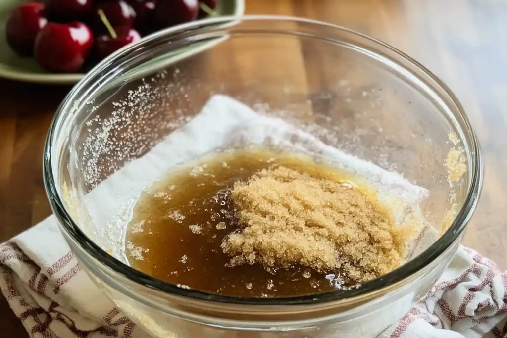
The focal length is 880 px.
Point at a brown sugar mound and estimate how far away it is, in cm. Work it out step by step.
Pixel: (313, 225)
Edges: (236, 210), (405, 244)
Size in the image = √((405 − 236)² + (244 − 210)²) = 172 px
Real size ≈ 6.9 cm
Depth = focal length × real size / size in the image = 880 × 6.9 / 172 = 35.3 cm
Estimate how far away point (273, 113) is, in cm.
43.8
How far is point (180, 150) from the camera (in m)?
0.41
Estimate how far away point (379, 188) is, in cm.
39.3
